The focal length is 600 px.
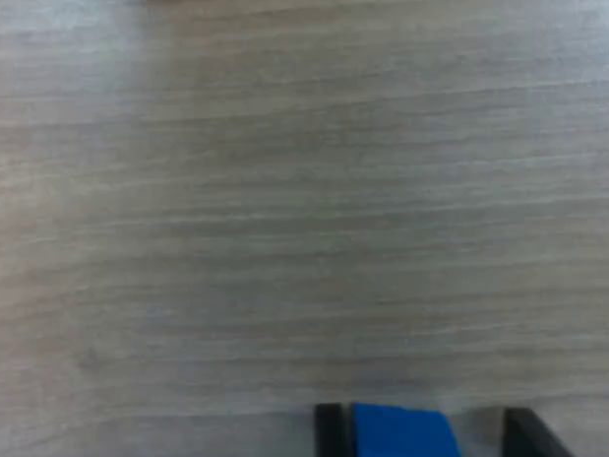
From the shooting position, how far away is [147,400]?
0.170 m

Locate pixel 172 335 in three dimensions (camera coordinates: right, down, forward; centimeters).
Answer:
(-3.6, 3.0, 16.7)

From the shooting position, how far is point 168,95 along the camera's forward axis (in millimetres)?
157

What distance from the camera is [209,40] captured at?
0.508 feet

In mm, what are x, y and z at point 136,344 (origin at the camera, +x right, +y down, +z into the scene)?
(-47, 32, 167)

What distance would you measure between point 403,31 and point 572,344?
9.4cm

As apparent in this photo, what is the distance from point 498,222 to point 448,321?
30mm

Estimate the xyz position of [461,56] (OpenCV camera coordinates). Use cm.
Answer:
(4.0, -4.3, 15.3)

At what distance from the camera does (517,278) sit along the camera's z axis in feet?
0.527

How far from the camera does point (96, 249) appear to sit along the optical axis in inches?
6.45

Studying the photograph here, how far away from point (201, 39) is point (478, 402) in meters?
0.122

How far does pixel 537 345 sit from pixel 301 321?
64 millimetres

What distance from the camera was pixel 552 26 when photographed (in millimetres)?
151

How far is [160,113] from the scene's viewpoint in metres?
0.158

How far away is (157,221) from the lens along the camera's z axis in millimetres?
162

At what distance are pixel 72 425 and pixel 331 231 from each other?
0.092 m

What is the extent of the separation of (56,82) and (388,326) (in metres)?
0.109

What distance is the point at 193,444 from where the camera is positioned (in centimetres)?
17.1
